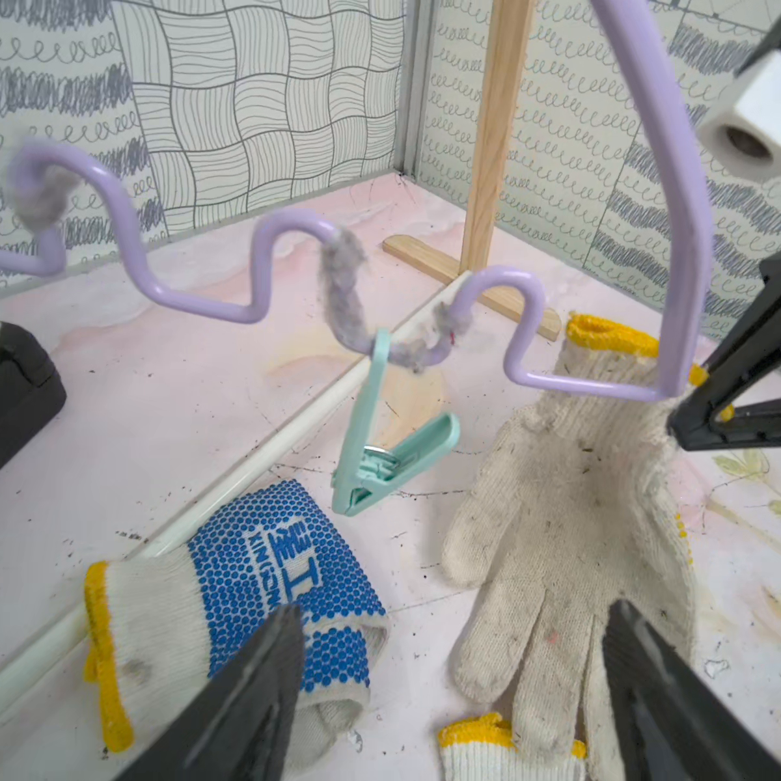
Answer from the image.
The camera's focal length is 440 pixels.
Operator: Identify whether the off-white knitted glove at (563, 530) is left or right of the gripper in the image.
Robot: right
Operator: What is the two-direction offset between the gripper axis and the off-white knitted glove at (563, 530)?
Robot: right by 0.063 m, then down by 0.096 m
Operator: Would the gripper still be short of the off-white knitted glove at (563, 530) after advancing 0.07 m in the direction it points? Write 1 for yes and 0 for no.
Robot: 1
